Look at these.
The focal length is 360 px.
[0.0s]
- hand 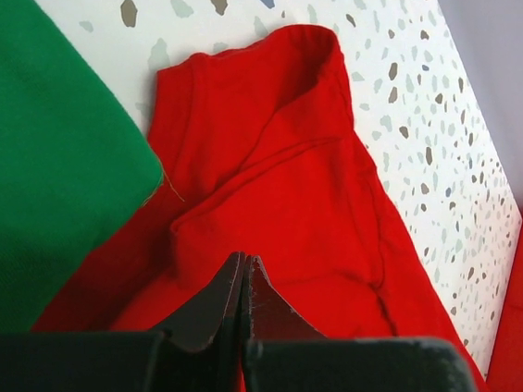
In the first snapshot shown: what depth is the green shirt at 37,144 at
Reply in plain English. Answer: It's 106 millimeters away.
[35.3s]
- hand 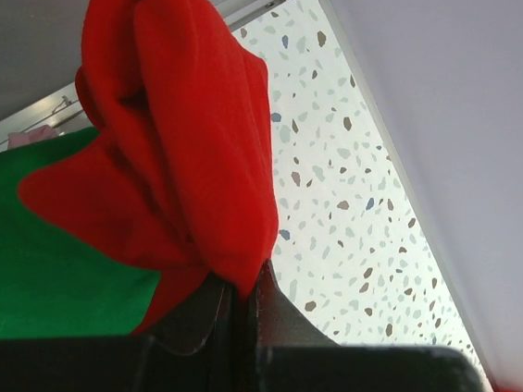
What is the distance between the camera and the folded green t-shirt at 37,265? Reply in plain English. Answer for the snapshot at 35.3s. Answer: Somewhere near 269 millimeters.
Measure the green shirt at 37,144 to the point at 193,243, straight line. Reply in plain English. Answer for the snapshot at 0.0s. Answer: Roughly 85 millimeters.
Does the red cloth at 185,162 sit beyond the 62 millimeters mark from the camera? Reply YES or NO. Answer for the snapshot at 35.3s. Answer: YES
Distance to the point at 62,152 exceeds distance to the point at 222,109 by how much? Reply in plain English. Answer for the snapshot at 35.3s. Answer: That's about 161 millimeters.
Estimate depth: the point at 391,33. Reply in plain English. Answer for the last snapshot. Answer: Maybe 451 millimeters.
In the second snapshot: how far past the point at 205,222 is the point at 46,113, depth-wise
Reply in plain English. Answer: 210 millimeters farther.
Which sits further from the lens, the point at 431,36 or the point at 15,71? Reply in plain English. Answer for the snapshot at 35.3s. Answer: The point at 431,36 is further.
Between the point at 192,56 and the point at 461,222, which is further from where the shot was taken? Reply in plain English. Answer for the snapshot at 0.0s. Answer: The point at 461,222 is deeper.
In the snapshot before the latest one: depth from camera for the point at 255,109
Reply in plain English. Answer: Around 224 millimeters.
